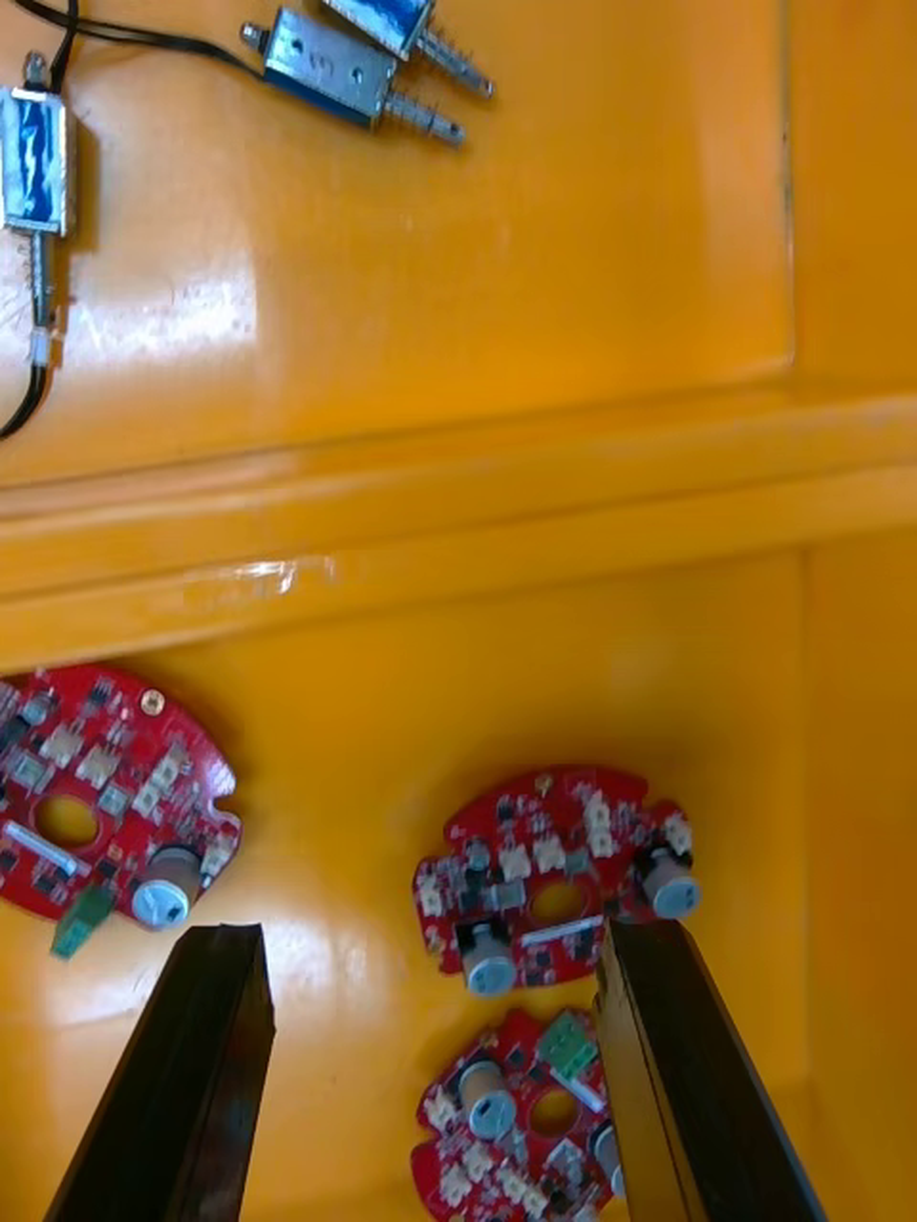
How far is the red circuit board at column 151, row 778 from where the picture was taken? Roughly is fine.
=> Maybe 22 centimeters.
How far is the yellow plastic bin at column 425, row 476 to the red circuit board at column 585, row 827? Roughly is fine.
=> Around 14 centimeters, point to point.
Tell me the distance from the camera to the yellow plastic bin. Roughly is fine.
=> Looks like 16 centimeters.
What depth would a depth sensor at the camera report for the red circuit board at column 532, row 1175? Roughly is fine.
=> Around 27 centimeters.
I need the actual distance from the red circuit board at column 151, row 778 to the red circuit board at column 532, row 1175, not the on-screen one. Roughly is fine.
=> roughly 20 centimeters
